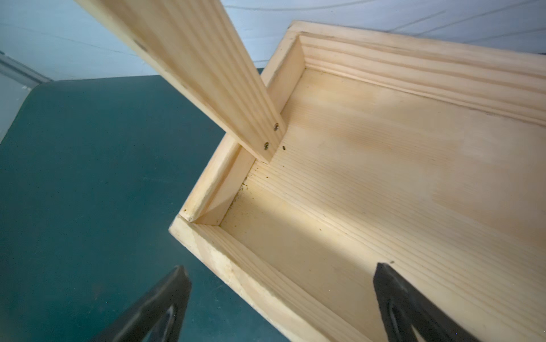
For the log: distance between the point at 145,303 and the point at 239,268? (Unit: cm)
7.4
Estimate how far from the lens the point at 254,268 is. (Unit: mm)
156
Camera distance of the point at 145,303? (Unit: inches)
3.0
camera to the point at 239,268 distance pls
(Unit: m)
0.143
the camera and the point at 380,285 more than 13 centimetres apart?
no
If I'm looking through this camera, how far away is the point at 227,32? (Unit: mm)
120
